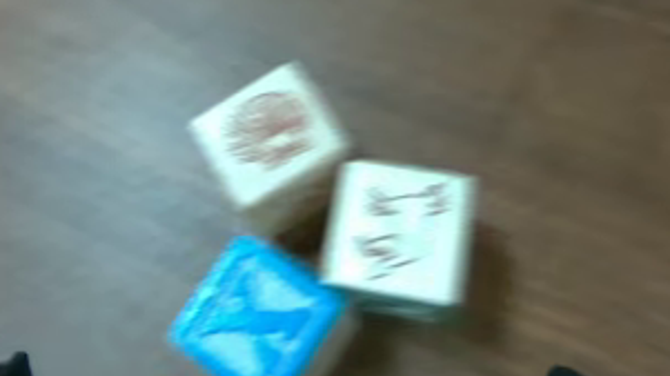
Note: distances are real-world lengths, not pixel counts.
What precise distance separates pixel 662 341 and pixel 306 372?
0.283 feet

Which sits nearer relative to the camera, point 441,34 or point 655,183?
point 655,183

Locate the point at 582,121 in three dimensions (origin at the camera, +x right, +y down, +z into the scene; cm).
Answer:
(6.7, -1.8, 20.1)

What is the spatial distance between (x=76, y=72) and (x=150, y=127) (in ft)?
0.114

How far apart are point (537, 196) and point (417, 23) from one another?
0.206ft

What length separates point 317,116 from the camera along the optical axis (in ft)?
0.584

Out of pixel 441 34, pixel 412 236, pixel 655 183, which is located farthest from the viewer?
pixel 441 34

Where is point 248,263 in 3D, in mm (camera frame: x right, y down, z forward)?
(-20, 17, 167)

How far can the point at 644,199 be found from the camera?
0.192 m

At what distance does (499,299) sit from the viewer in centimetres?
18.9

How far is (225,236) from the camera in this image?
7.99 inches

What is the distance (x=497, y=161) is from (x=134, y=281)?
0.106m

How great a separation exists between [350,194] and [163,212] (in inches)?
2.55

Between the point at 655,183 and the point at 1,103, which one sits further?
the point at 1,103

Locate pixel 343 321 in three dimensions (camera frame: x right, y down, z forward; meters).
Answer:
(0.002, 0.031, 0.174)

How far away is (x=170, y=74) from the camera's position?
222 mm

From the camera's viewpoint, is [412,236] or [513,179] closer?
[412,236]

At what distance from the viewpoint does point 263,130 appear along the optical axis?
0.178 metres

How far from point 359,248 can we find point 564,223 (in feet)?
0.198

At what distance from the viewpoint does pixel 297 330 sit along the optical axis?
0.529 feet

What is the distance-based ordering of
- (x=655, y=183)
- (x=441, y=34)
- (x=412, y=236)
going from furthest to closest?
(x=441, y=34)
(x=655, y=183)
(x=412, y=236)

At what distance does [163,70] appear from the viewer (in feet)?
0.732

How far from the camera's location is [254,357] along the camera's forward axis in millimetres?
161
